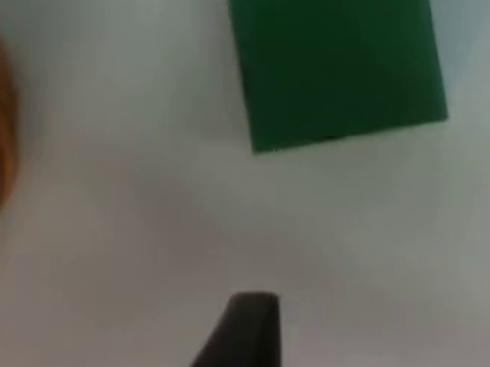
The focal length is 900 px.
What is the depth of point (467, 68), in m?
0.267
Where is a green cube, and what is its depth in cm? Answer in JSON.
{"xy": [333, 28], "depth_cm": 22.4}
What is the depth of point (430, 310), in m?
0.268
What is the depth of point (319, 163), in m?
0.272
